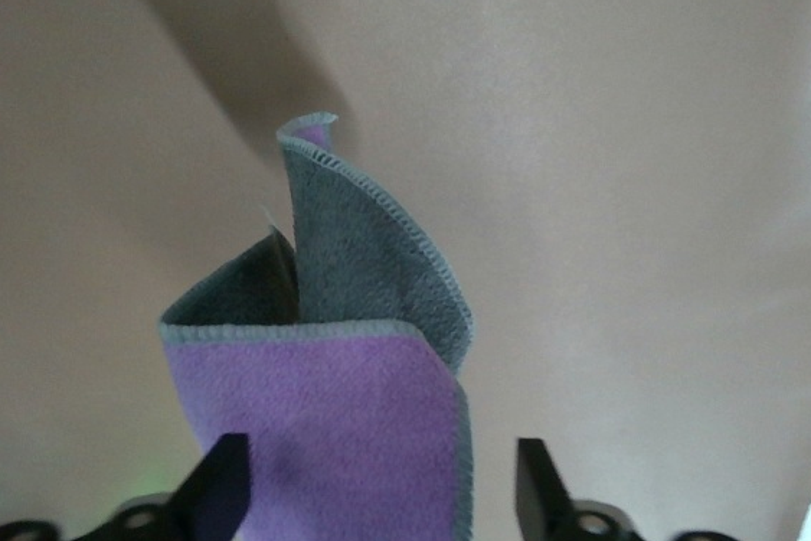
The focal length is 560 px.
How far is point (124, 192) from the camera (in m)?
0.351
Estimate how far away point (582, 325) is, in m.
0.483
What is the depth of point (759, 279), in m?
0.471
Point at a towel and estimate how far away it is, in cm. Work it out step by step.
Position in the image: (321, 349)
Opposite edges: (167, 359), (461, 359)
Size in the image = 461 − 167 = 294 px
Real size ≈ 8.6 cm
Distance = focal length × real size / size in the image = 560 × 8.6 / 294 = 16.4 cm
